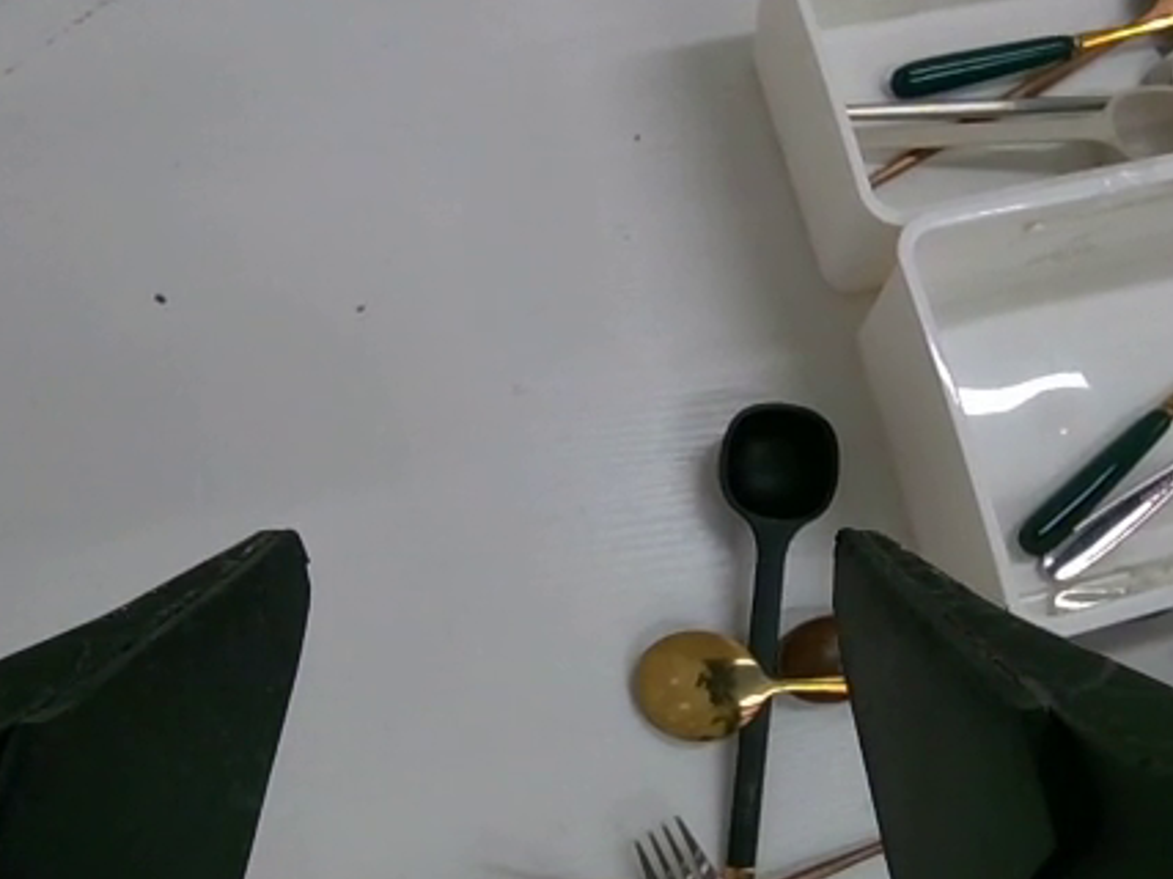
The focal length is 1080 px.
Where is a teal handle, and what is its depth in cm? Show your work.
Pixel: (935, 75)
Edges: (887, 87), (1074, 41)
Size in the image = sqrt((1074 - 887)^2 + (87 - 41)^2) = 193 px
Actual size: about 8.5 cm
Depth = focal length * actual size / size in the image = 1080 * 8.5 / 193 = 47.6 cm
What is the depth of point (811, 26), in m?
0.375
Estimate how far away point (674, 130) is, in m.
0.465
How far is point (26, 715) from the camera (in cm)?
8.3
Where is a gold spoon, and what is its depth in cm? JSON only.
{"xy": [701, 682], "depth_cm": 39.9}
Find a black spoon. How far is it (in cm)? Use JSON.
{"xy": [781, 449], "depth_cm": 41.5}
